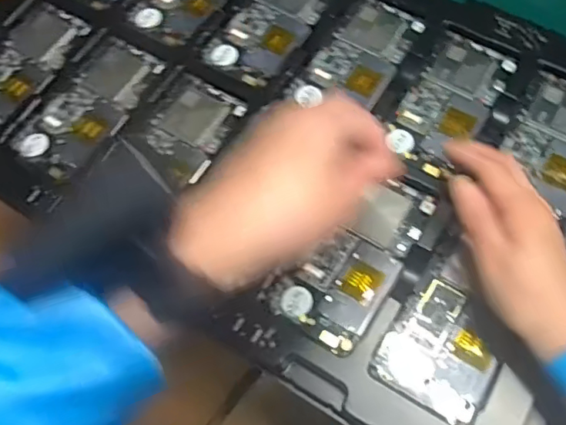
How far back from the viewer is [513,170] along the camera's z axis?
0.311 meters

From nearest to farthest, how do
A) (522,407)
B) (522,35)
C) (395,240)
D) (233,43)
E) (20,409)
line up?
(20,409) → (522,407) → (395,240) → (522,35) → (233,43)

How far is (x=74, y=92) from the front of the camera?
0.476 m

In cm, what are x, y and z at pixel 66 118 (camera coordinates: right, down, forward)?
(-17.0, -7.6, 46.7)

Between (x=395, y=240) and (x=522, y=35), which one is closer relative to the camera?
(x=395, y=240)

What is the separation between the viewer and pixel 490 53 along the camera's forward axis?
421 mm

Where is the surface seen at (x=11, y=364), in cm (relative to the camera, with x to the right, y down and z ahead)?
(-10.4, 5.8, 23.6)

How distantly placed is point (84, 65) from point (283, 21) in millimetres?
171

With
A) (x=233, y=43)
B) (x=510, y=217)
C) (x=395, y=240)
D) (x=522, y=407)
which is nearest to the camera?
(x=510, y=217)

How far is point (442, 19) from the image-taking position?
441 millimetres

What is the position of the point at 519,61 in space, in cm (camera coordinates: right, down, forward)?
(19.1, -12.2, 41.2)

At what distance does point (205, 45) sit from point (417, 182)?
8.51 inches

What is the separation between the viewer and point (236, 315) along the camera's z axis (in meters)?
0.371

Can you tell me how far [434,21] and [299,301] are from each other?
10.17 inches

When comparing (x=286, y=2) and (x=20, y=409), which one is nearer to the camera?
(x=20, y=409)

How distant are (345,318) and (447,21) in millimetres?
262

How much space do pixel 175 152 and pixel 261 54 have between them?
0.353 ft

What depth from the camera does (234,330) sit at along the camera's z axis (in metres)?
0.367

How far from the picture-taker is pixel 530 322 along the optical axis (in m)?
0.275

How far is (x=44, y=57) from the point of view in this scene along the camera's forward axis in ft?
1.622

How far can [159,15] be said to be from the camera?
19.29 inches

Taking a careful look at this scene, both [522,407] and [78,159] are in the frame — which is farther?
[78,159]

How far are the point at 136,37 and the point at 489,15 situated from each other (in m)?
0.301
